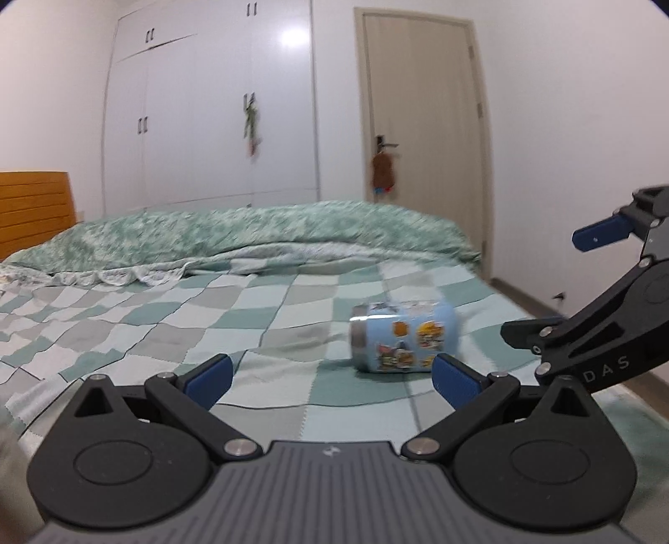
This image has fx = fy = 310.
[request] Quick one: depth of the checkered bedspread @ (260, 317)? Answer in a sentence.
[reply] The camera is separated from the checkered bedspread @ (260, 317) by 0.513 m.
[request] Which of these is closer to the viewer: the spot at (85, 270) or the spot at (360, 30)? Answer in a sentence.
[reply] Between the spot at (360, 30) and the spot at (85, 270), the nearer to the camera turns out to be the spot at (85, 270).
[request] If you stretched a string from the spot at (266, 353) straight to the spot at (108, 82), how long would it be? Reply in plain English.
[reply] Straight-line distance, the spot at (266, 353) to the spot at (108, 82): 2.769 m.
[request] how far away is the rumpled green quilt @ (260, 234) from the camera in this shot
Answer in a sentence.
[reply] The rumpled green quilt @ (260, 234) sits 0.834 m from the camera.
[request] Find a light blue cup and give the pixel.
[reply] (403, 336)
